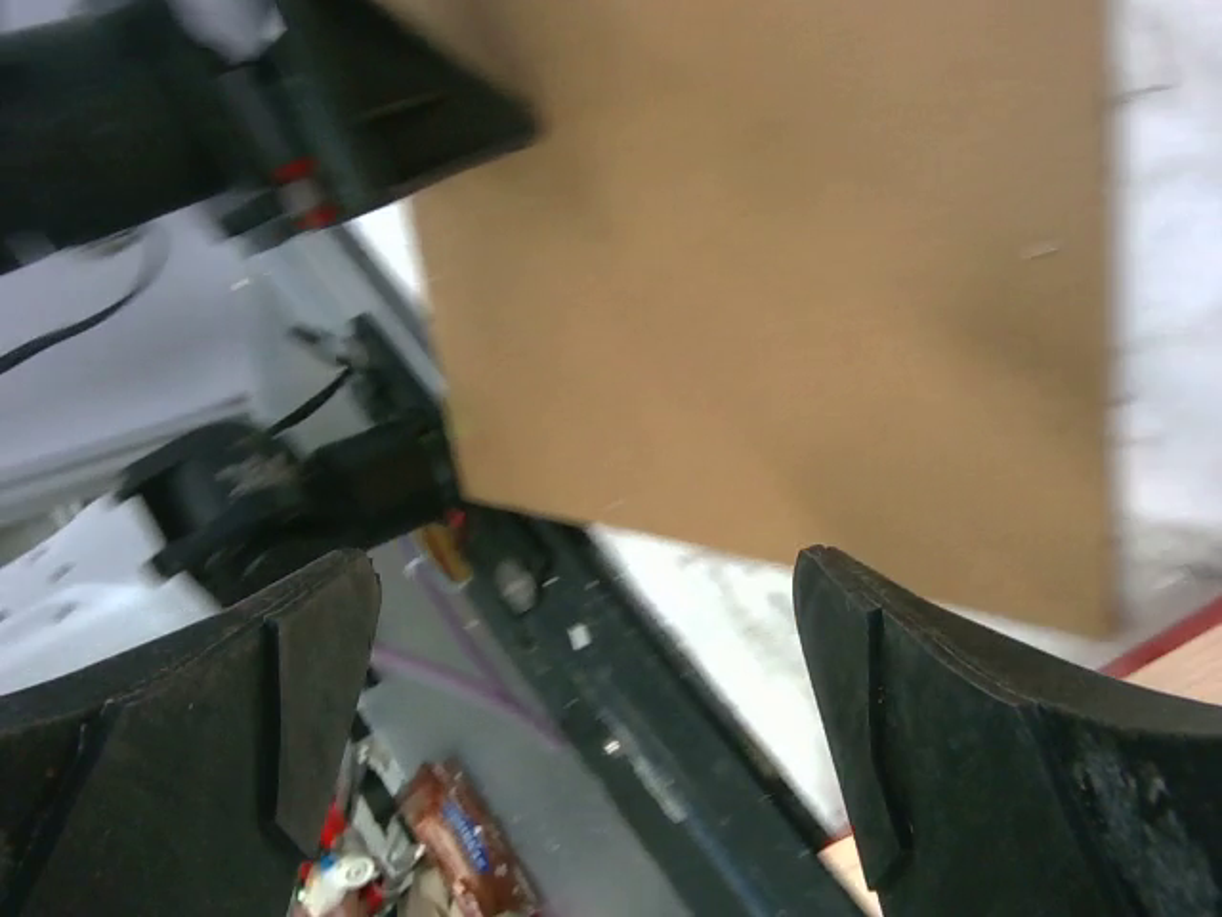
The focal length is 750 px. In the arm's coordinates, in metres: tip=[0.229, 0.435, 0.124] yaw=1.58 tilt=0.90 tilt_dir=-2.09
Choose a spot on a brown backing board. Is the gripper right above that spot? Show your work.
Brown backing board: pixel (778, 304)
Going straight down, the gripper lands at: (875, 411)
Error right in the image: about -0.036 m
Error up in the image: about 0.024 m
Image right, in the arm's axes = (cos(yaw), sin(yaw)) = (cos(1.58), sin(1.58)) = (-0.009, 1.000)
Image up, in the arm's axes = (-sin(yaw), cos(yaw)) = (-1.000, -0.009)
Move = error right * image right + error up * image up = -0.036 * (-0.009, 1.000) + 0.024 * (-1.000, -0.009) = (-0.024, -0.036) m
Goal = tip + move = (0.229, 0.435) + (-0.024, -0.036) = (0.205, 0.399) m
Length of the move = sqrt((-0.024)^2 + (-0.036)^2) = 0.043 m
Lined up (within 0.02 m)? 0.043 >= 0.02, so no
